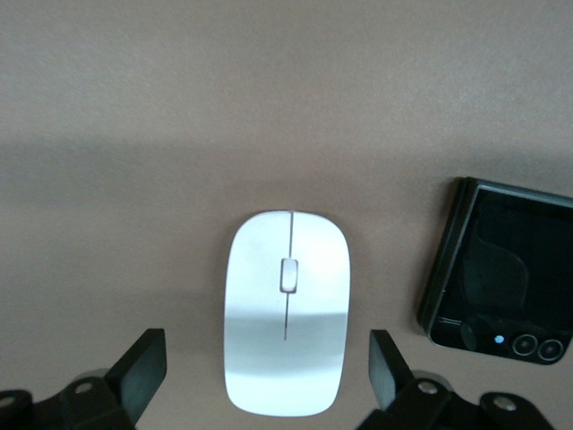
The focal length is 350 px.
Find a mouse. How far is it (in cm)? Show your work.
Pixel: (287, 287)
Opposite edges: (225, 310), (347, 316)
Size in the image = √((347 - 225)² + (316 - 310)²) = 122 px
True size ≈ 5.6 cm
Depth = focal length · true size / size in the image = 350 · 5.6 / 122 = 16.1 cm
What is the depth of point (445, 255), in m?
0.166
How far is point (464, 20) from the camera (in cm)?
15.0
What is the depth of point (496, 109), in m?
0.159
